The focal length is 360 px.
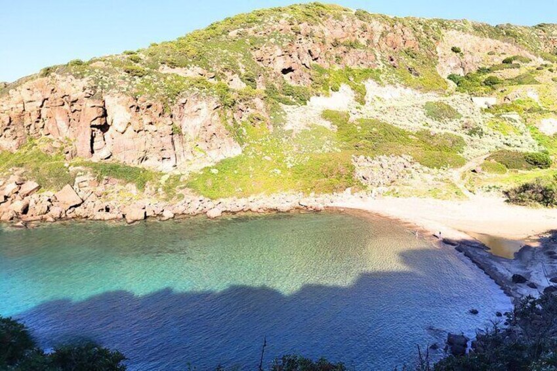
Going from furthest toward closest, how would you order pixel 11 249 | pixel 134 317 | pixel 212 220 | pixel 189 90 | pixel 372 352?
pixel 189 90 > pixel 212 220 > pixel 11 249 > pixel 134 317 > pixel 372 352

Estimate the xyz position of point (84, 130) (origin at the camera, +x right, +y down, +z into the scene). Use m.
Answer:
(-33.08, -9.27, 61.94)

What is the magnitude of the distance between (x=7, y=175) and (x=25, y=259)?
27.2 m

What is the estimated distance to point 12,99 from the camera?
62.8m

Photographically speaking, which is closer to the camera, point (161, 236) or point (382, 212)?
point (161, 236)

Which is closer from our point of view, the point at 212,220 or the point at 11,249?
the point at 11,249

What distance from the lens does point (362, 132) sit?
7562cm

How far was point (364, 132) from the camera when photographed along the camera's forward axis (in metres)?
75.4

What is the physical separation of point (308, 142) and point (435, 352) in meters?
52.5

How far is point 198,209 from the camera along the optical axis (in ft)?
186

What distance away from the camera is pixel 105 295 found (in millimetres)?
30922

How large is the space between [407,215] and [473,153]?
103ft

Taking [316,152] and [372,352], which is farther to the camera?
[316,152]

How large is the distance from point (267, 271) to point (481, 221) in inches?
1260

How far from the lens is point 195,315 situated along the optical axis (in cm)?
2784

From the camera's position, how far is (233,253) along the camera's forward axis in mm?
40281

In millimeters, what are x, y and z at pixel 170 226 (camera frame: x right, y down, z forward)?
(-14998, 5670, 50688)

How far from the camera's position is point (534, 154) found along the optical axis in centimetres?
6831

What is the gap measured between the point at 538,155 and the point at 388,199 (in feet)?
108

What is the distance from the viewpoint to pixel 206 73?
3017 inches

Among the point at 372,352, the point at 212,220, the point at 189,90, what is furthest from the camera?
the point at 189,90

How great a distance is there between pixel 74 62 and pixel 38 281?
157 feet

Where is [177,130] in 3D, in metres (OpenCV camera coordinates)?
(-18.34, -9.88, 66.00)
